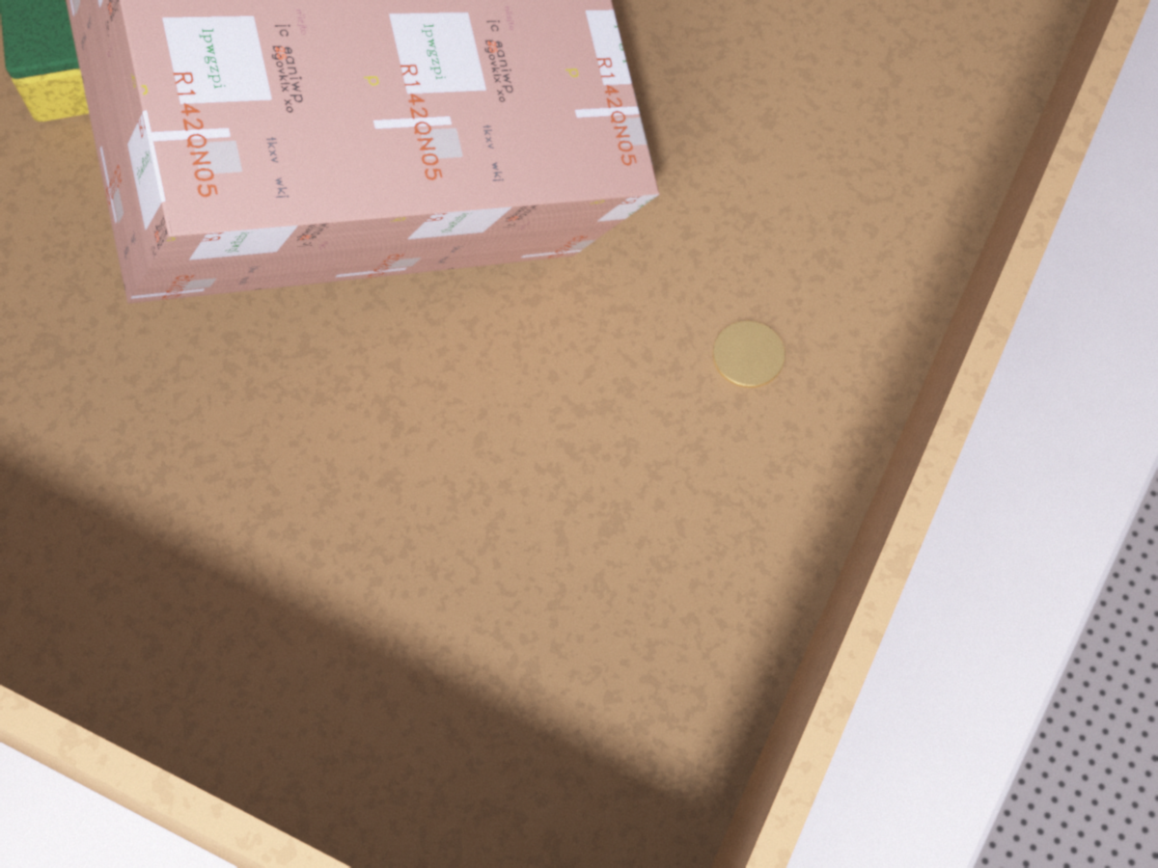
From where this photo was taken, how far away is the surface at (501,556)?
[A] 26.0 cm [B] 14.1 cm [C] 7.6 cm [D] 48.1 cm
[D]
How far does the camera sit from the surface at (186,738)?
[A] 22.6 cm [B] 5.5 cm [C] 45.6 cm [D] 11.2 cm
[C]
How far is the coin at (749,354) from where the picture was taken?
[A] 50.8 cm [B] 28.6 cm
[A]
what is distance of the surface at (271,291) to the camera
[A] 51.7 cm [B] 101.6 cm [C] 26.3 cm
[A]
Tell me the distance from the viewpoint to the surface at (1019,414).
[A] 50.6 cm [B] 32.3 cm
[A]
